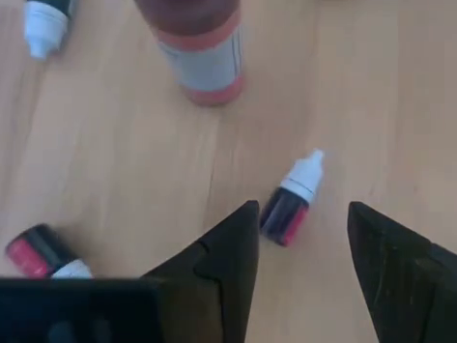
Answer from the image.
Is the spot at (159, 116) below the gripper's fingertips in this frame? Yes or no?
No
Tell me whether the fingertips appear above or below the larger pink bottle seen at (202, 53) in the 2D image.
Below
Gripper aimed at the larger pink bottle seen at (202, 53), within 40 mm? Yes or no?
No
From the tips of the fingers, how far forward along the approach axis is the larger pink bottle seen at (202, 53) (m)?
0.023 m
